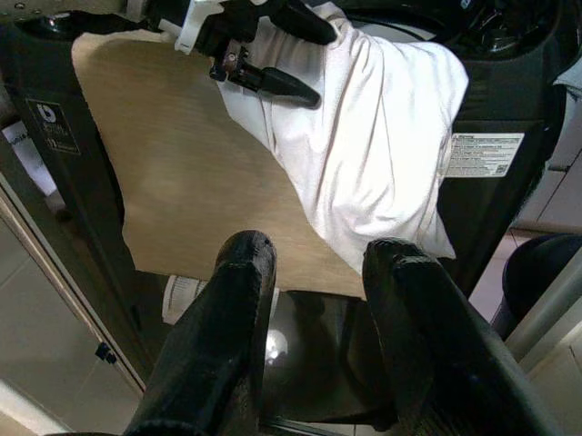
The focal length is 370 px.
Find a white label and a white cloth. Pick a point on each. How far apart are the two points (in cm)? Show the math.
White label: pixel (482, 154), depth ≈ 32.6 cm
White cloth: pixel (365, 158), depth ≈ 29.7 cm
Difference across the image ≈ 11.1 cm
Depth difference = 32.6 - 29.7 = 2.9 cm
Straight-line distance = √(difference across the image² + depth difference²) = √(11.1² + 2.9²) = 11.5 cm
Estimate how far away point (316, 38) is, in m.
0.289
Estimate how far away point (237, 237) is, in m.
0.094
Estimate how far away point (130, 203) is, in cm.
42.1
